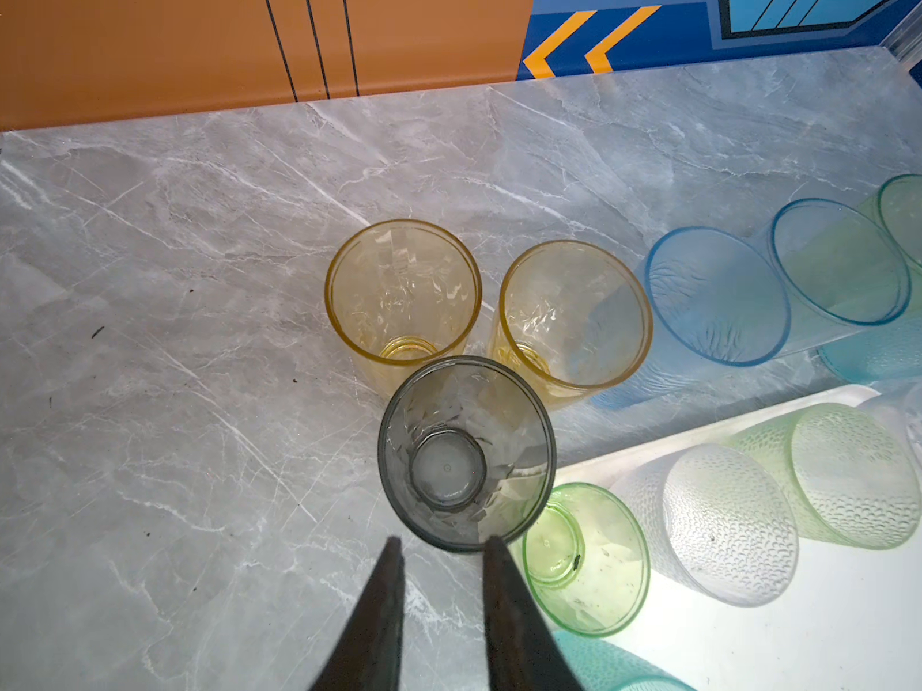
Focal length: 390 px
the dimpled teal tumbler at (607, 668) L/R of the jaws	right
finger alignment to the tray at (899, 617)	right: 343mm, then down: 217mm
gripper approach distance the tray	107mm
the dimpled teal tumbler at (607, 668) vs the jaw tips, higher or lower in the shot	lower
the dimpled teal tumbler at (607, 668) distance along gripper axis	37mm
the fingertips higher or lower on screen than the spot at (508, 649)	higher
